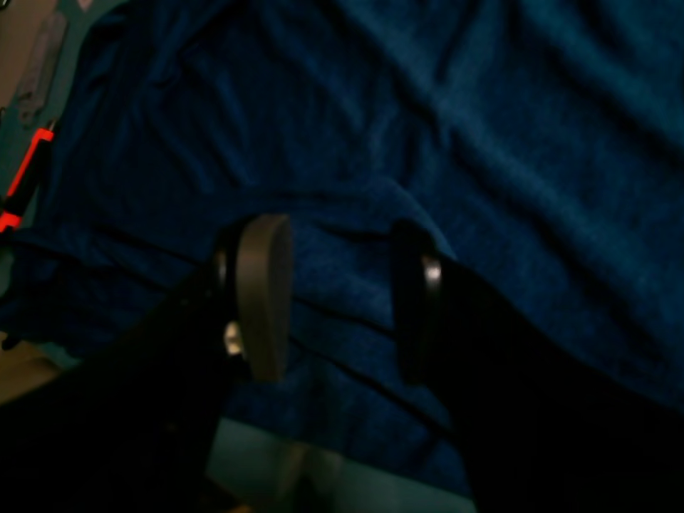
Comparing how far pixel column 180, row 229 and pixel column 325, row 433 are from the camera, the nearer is pixel column 325, row 433.
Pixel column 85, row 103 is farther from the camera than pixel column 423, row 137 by 21.0 cm.
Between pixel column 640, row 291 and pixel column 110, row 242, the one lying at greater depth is pixel column 110, row 242.
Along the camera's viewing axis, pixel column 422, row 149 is 20.2 cm out.
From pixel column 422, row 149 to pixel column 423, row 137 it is 0.7 cm.
